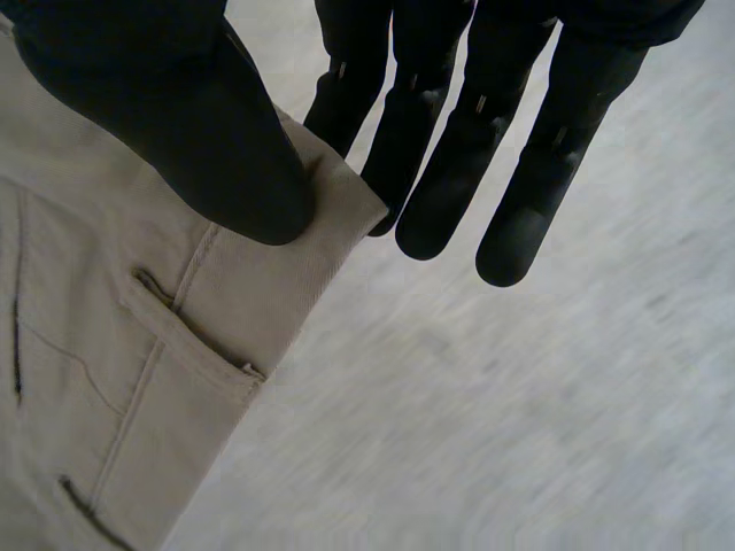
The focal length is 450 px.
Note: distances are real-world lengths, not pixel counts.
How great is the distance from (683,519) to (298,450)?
47.1 cm

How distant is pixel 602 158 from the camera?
27.84 inches

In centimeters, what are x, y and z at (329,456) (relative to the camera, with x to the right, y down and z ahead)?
(-3.9, 20.6, 50.4)

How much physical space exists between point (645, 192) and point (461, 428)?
475 millimetres

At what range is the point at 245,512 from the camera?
1.550 ft

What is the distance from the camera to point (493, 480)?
52.3 centimetres

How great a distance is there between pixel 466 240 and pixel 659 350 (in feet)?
0.991

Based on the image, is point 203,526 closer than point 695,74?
Yes

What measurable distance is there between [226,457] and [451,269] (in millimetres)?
355

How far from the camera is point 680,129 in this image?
2.413 ft

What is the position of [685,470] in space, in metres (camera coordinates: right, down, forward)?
(0.403, 0.249, 0.562)

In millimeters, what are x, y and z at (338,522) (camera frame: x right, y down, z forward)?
(-27, 270, 483)

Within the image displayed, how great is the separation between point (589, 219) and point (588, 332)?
17.3 cm

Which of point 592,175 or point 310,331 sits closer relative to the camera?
point 310,331

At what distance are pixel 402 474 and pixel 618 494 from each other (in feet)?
0.872

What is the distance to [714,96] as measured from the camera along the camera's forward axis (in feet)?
2.502

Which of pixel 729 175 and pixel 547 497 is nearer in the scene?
pixel 547 497

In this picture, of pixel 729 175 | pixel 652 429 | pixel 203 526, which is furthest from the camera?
pixel 729 175

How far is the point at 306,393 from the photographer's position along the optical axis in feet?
1.715

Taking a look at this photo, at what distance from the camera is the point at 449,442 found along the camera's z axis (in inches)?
20.82

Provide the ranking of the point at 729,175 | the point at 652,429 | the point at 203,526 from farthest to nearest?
the point at 729,175
the point at 652,429
the point at 203,526

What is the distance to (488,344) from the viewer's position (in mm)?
577

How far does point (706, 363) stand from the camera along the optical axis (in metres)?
0.617
